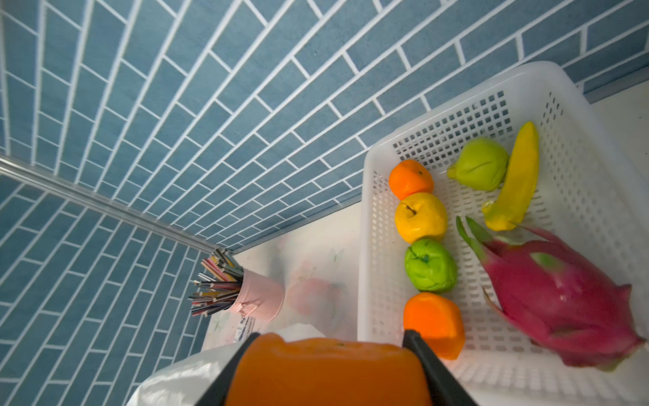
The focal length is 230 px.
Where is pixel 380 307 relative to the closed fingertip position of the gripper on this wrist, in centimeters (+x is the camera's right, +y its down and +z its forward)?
(6.9, 6.8, 21.3)

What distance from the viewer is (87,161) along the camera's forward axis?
54.9 cm

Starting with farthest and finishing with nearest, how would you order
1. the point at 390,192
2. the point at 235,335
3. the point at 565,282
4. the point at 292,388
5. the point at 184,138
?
the point at 235,335
the point at 184,138
the point at 390,192
the point at 565,282
the point at 292,388

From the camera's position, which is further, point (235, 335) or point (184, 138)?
point (235, 335)

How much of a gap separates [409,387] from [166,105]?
52.2cm

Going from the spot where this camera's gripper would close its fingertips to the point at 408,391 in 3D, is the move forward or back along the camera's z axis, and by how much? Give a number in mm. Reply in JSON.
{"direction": "back", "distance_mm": 29}

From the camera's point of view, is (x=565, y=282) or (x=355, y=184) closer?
(x=565, y=282)

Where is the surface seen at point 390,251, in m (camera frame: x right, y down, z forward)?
(0.096, 0.057, 0.360)

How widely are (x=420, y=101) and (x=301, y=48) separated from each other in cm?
20.1

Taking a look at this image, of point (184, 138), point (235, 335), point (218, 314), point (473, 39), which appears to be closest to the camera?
point (473, 39)

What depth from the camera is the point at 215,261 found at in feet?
1.710

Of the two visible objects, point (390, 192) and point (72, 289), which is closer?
point (390, 192)

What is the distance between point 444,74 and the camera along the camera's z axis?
33.9 cm

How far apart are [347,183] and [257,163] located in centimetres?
21.2

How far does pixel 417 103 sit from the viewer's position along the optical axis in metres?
0.376

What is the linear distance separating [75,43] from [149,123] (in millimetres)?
132

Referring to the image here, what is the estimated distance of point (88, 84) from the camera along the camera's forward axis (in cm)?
39.0

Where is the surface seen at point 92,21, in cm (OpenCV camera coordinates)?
(-32.6, -24.6, 31.5)

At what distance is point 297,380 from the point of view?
0.067m

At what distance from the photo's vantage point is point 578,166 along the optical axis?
24.7 cm

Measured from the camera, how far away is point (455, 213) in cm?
37.3

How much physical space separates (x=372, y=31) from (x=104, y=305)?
87.4 centimetres

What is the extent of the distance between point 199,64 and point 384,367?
1.436 feet

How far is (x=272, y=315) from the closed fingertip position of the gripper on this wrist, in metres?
0.501

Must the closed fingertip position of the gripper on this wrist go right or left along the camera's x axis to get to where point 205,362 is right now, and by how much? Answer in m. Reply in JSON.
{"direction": "left", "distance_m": 0.139}

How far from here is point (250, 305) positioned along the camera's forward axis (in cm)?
49.3

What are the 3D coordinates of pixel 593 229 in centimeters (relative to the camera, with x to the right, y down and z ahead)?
(28.1, 1.6, 24.3)
